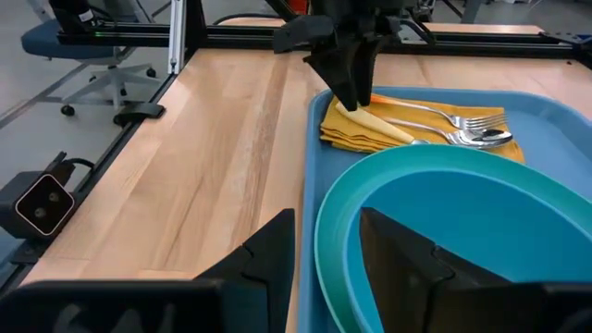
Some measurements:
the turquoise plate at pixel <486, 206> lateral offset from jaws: Right 14 cm.
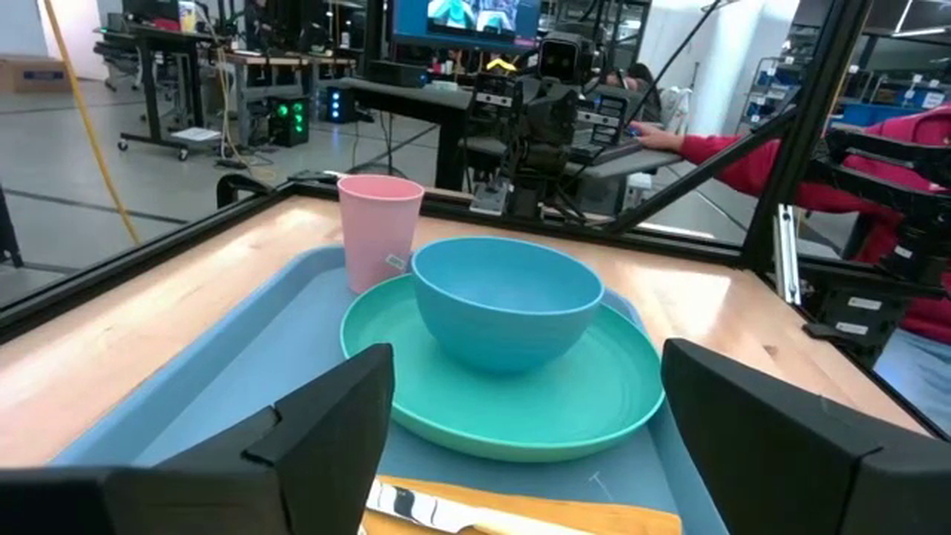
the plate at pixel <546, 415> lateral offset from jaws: Right 4 cm.
